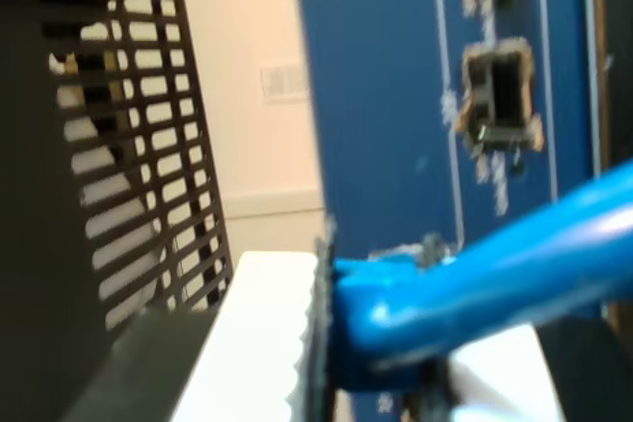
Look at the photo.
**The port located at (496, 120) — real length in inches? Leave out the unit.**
0.6

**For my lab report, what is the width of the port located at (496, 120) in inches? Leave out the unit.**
0.4

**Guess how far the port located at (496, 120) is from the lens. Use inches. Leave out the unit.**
5.1

